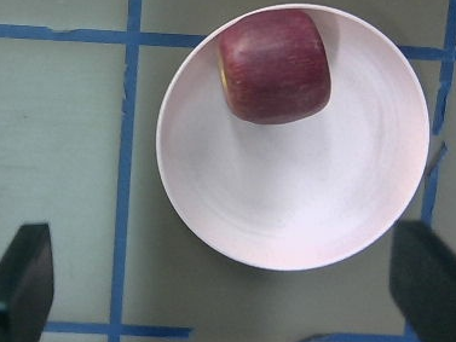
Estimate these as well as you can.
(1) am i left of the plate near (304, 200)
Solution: Yes
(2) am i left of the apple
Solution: Yes
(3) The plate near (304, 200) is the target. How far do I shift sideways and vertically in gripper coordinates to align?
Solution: 7.9 cm to the right, then 9.5 cm down
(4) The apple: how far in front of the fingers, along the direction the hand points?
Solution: 19.7 cm
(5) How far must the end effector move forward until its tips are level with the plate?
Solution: 26.7 cm
